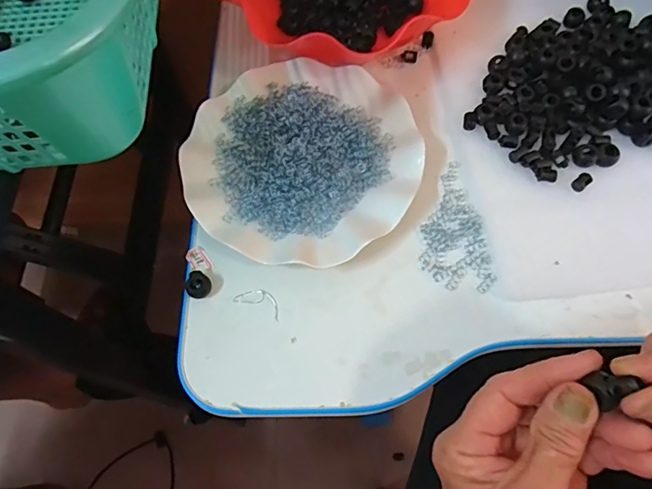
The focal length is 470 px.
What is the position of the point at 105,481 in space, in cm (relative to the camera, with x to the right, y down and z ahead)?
(-38.5, 41.4, 82.2)

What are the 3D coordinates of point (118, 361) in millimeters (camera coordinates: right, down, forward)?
(-201, 113, 456)

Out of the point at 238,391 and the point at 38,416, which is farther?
the point at 38,416

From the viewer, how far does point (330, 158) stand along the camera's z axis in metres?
0.365

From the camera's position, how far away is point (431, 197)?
367mm

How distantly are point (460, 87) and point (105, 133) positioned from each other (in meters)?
0.289

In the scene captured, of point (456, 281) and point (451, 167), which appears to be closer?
point (456, 281)

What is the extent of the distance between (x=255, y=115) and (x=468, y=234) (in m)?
0.190

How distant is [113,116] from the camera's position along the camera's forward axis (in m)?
0.258

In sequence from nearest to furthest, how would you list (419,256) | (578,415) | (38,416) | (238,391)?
(578,415), (238,391), (419,256), (38,416)

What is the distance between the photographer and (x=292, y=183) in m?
0.357

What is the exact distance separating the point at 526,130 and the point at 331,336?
0.726ft

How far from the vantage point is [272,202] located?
13.88 inches

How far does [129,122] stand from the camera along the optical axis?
0.266 meters

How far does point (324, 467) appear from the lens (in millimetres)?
926

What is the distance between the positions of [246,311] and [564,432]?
0.680 ft

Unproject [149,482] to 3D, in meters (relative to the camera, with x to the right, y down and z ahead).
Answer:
(-0.320, 0.431, 0.850)

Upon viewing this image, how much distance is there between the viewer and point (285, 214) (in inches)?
13.80

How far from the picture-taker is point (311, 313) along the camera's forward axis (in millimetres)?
333

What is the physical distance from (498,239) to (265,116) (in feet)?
0.665

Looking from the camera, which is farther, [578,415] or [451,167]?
[451,167]

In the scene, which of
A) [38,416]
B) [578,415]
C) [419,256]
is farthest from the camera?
[38,416]

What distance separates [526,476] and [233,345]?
19.5 centimetres
